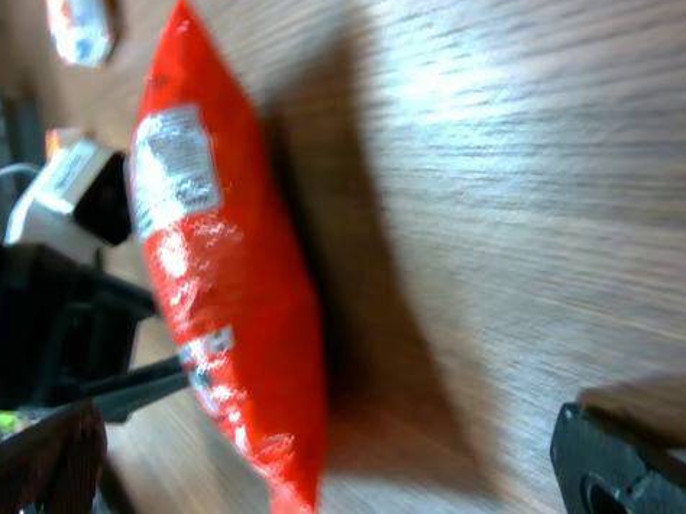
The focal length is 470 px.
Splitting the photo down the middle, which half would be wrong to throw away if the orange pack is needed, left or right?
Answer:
Left
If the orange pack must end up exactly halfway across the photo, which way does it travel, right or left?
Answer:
Right
